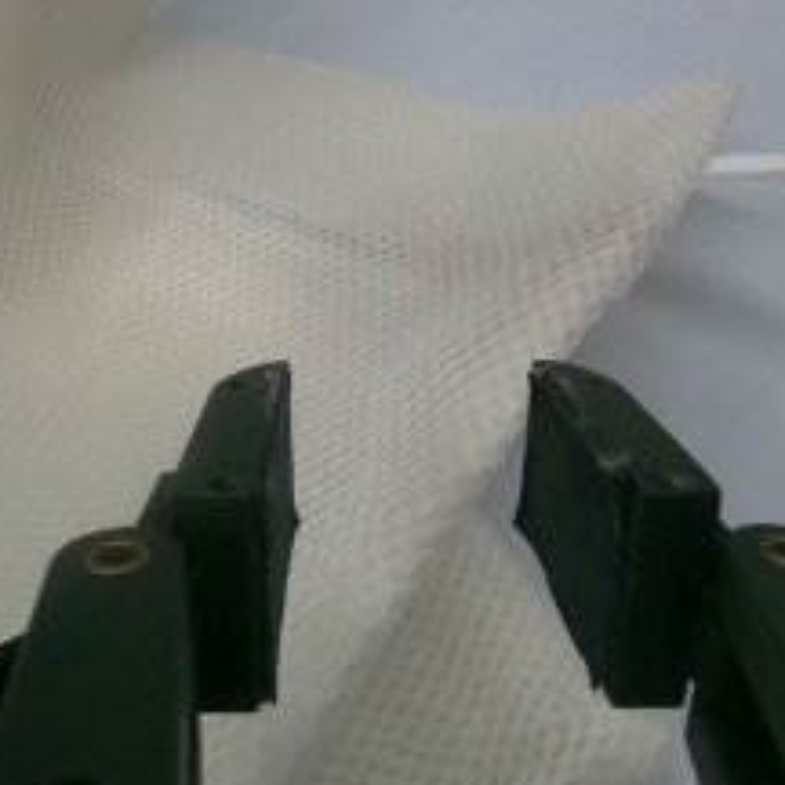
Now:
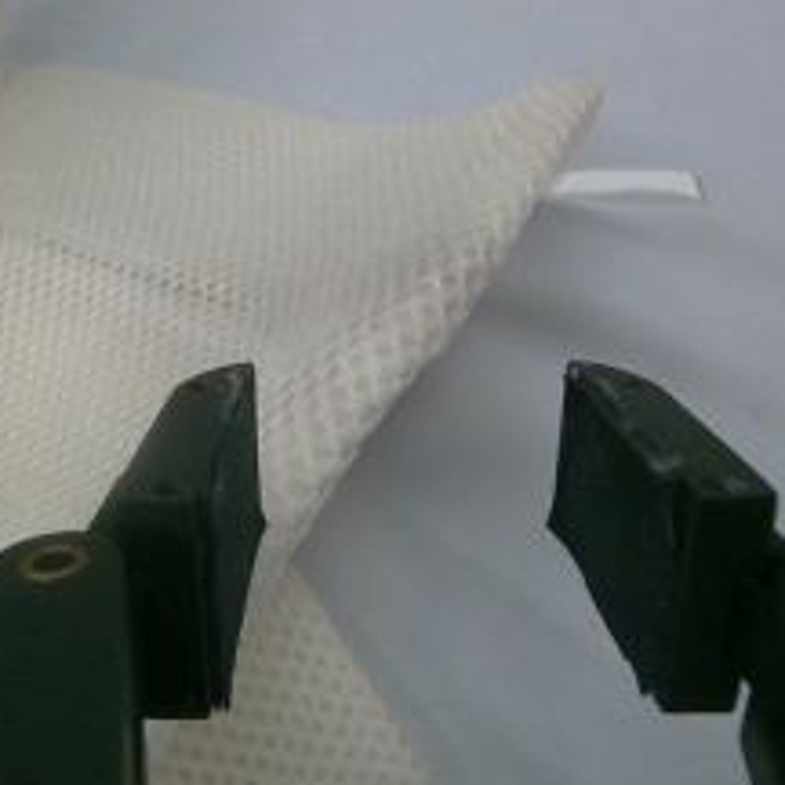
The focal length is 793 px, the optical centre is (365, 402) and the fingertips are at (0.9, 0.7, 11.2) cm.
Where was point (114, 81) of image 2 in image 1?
[264, 57]
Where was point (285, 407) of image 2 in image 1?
[462, 363]
